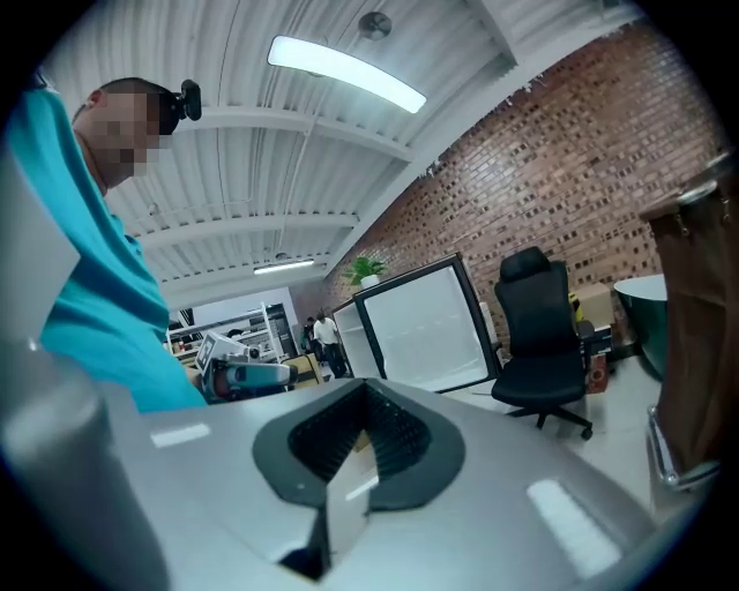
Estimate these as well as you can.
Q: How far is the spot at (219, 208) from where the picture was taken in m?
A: 1.86 m
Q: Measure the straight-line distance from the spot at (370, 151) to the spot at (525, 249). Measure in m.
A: 2.00 m
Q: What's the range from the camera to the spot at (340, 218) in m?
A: 2.97 m
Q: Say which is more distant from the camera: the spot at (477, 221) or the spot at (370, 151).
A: the spot at (370, 151)
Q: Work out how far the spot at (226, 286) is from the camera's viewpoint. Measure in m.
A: 3.36 m
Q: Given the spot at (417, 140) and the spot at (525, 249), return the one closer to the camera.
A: the spot at (525, 249)
